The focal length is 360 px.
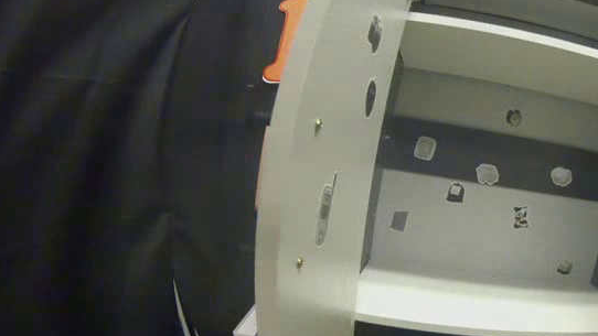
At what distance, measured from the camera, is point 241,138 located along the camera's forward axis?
97.6 centimetres

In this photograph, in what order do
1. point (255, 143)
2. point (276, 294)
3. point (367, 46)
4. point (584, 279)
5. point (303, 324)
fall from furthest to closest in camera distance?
1. point (255, 143)
2. point (584, 279)
3. point (367, 46)
4. point (303, 324)
5. point (276, 294)

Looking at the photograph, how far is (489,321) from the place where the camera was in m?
0.388

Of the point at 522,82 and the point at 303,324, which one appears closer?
the point at 303,324

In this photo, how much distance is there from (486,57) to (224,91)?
28.30 inches

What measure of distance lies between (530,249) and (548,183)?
16.5 cm

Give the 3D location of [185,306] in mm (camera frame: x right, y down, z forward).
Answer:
(-404, 463, 1014)

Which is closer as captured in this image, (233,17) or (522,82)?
(522,82)

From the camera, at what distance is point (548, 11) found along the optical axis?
1.574 ft

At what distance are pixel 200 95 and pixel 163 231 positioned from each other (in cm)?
43.7

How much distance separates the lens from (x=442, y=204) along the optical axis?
0.647 meters

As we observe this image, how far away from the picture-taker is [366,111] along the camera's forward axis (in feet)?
1.103

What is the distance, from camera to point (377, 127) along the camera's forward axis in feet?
1.308

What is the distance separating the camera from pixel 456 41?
0.461 meters

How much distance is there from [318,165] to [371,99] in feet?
0.469

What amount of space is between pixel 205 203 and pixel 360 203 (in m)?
0.716

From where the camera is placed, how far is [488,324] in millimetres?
375

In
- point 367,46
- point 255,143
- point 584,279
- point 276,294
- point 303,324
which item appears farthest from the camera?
point 255,143

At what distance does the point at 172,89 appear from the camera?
0.985 meters

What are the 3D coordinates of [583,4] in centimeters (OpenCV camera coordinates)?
(44.7, -34.9, 40.6)

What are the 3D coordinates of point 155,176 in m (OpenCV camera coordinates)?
(-0.420, 0.021, 0.946)

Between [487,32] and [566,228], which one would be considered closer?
[487,32]

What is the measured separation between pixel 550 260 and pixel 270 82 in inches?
33.50
